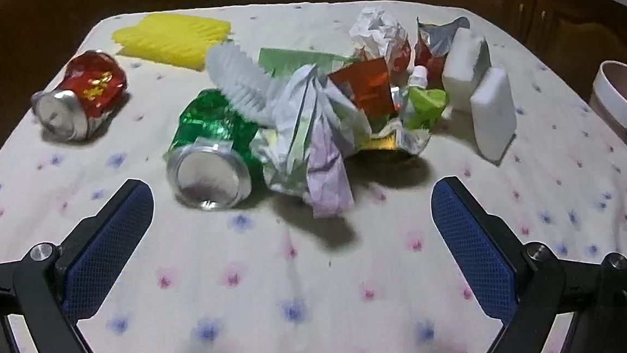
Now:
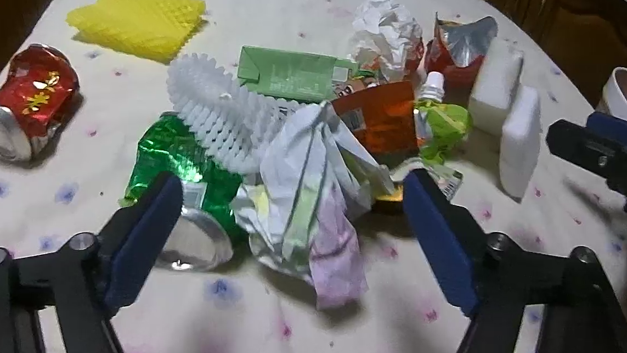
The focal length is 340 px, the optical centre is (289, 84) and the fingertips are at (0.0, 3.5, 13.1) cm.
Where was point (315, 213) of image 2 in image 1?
[309, 135]
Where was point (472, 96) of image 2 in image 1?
[443, 74]
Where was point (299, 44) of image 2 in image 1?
[308, 50]
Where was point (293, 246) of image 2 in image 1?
[294, 161]
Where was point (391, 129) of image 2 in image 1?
[374, 98]
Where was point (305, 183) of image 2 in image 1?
[302, 116]
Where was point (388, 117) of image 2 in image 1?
[370, 87]
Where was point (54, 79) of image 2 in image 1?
[107, 77]
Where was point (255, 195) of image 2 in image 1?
[268, 134]
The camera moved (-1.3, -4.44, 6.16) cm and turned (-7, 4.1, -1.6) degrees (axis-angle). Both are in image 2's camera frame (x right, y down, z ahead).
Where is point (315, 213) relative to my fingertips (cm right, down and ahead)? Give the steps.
Same point in image 1: (309, 135)
Lens distortion: small
Corrected for the turn = (309, 135) rotated by (7, -4.1, 1.6) degrees = (284, 93)
Disparity in y = 93 - 213 = -120 px
Pixels from centre = 93 - 84 = 9 px
Depth = (focal length · move down - pixels from centre · move ahead) / disparity = (340 · (-4.44) - 9 · 6.16) / (-120) = (-1509.6 - 55.44) / (-120) = -1565.04 / (-120) = 13.0 cm
Right of the camera ≈ 1.1 cm
Down from the camera ≈ 5.3 cm
Offset = (right, down, depth) - fingertips = (1.1, 5.3, 13.0) - (0.0, 3.5, 13.1) = (1.1, 1.8, -0.1) cm
Is that point where the fingertips would close? maybe
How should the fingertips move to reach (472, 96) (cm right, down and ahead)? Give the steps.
Same point in image 1: (443, 74)
Lens distortion: large, but it mostly cancels out here
Corrected for the turn = (443, 74) rotated by (7, -4.1, 1.6) degrees = (417, 37)
Disparity in y = 37 - 96 = -59 px
Pixels from centre = 37 - 84 = -47 px
Depth = (focal length · move down - pixels from centre · move ahead) / disparity = (340 · (-4.44) - (-47) · 6.16) / (-59) = (-1509.6 - (-289.52)) / (-59) = -1220.08 / (-59) = 20.7 cm
Right of the camera ≈ 12.5 cm
Down from the camera ≈ 0.8 cm
Offset = (right, down, depth) - fingertips = (12.5, 0.8, 20.7) - (0.0, 3.5, 13.1) = (12.5, -2.7, 7.6) cm
Is that point where the fingertips would close? no
